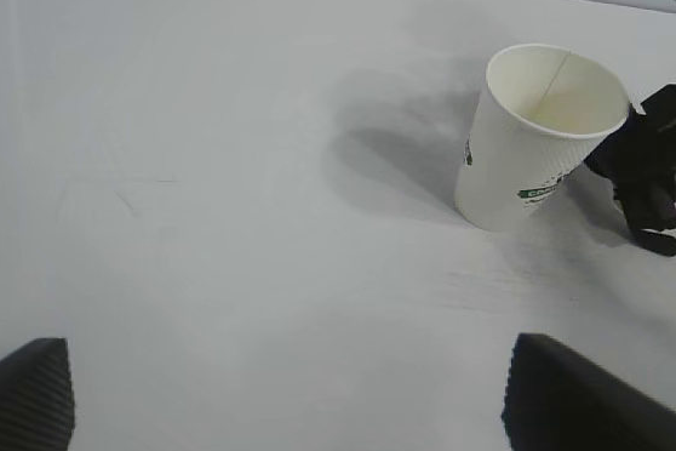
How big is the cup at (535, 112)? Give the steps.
Actual span ≈ 12.6 cm
Edges: (456, 190), (590, 59)
Span in pixels = √((590 − 456)² + (190 − 59)²) = 187 px
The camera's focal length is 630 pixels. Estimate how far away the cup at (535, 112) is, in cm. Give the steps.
Depth = focal length × actual span / span in pixels = 630 × 12.6 / 187 = 42.4 cm
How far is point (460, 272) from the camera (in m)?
0.45
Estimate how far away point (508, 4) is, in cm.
69.4
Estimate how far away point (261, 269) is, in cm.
43.6
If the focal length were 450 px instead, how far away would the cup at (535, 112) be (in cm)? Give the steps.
Depth = focal length × actual span / span in pixels = 450 × 12.6 / 187 = 30.3 cm
